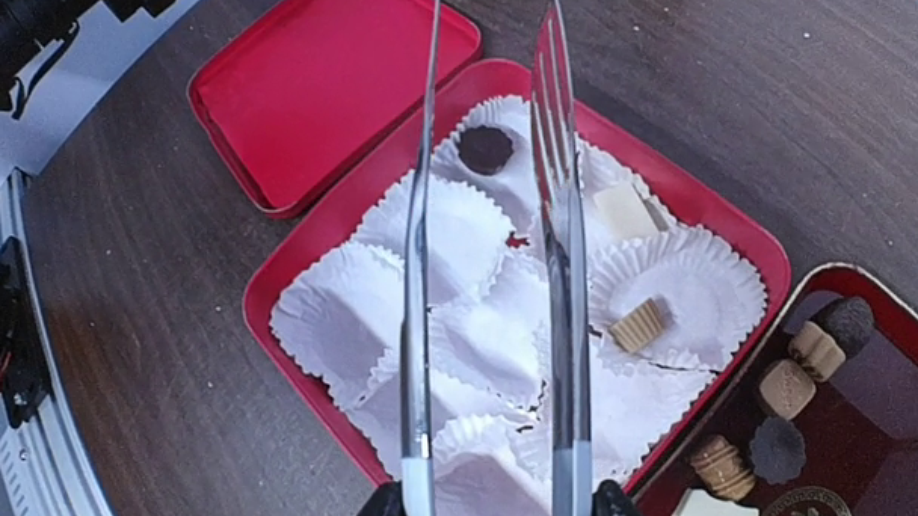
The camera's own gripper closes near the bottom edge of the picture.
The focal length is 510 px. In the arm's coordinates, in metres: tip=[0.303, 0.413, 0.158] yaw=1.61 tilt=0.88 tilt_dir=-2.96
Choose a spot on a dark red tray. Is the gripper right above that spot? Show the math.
Dark red tray: pixel (329, 222)
Where the gripper would land: (549, 482)
Offset right in the image ≈ -0.099 m
Offset up in the image ≈ 0.121 m
Image right, in the arm's axes = (cos(yaw), sin(yaw)) = (cos(1.61), sin(1.61)) = (-0.039, 0.999)
Image up, in the arm's axes = (-sin(yaw), cos(yaw)) = (-0.999, -0.039)
Move = offset right * image right + offset up * image up = -0.099 * (-0.039, 0.999) + 0.121 * (-0.999, -0.039) = (-0.117, -0.104) m
Goal = tip + move = (0.303, 0.413) + (-0.117, -0.104) = (0.186, 0.309) m
Distance to move = sqrt((-0.117)^2 + (-0.104)^2) = 0.157 m
Lined up (within 0.02 m)? 0.157 >= 0.02, so no
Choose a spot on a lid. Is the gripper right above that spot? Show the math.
Lid: pixel (293, 101)
Where the gripper would land: (549, 482)
Offset right in the image ≈ -0.169 m
Offset up in the image ≈ 0.245 m
Image right, in the arm's axes = (cos(yaw), sin(yaw)) = (cos(1.61), sin(1.61)) = (-0.039, 0.999)
Image up, in the arm's axes = (-sin(yaw), cos(yaw)) = (-0.999, -0.039)
Move = offset right * image right + offset up * image up = -0.169 * (-0.039, 0.999) + 0.245 * (-0.999, -0.039) = (-0.238, -0.178) m
Goal = tip + move = (0.303, 0.413) + (-0.238, -0.178) = (0.065, 0.235) m
Distance to move = sqrt((-0.238)^2 + (-0.178)^2) = 0.297 m
Lined up (within 0.02 m)? 0.297 >= 0.02, so no
